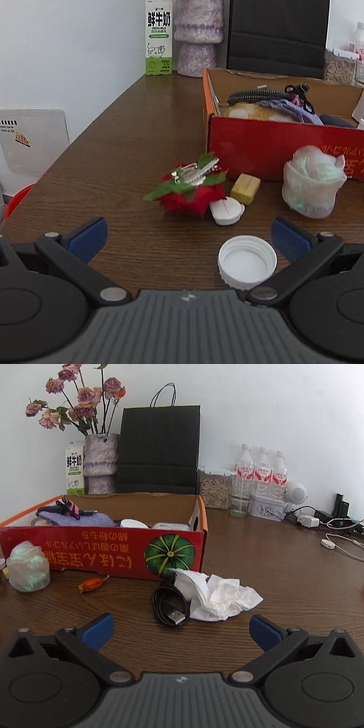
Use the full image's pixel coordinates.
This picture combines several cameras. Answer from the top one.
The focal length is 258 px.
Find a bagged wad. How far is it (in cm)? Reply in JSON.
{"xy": [312, 181], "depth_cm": 19.4}
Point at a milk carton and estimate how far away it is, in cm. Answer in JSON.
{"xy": [159, 33], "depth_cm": 62.3}
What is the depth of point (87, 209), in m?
0.225
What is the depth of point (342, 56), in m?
0.574
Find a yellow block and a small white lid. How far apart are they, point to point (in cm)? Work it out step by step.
Yellow block: at (245, 188), depth ≈ 23.9 cm
Small white lid: at (226, 210), depth ≈ 21.2 cm
Gap in the image plane ≈ 2.7 cm
Depth gap = 23.9 − 21.2 = 2.7 cm
Distance = √(gap in the image plane² + depth gap²) = √(2.7² + 2.7²) = 3.8 cm
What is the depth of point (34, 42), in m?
0.748
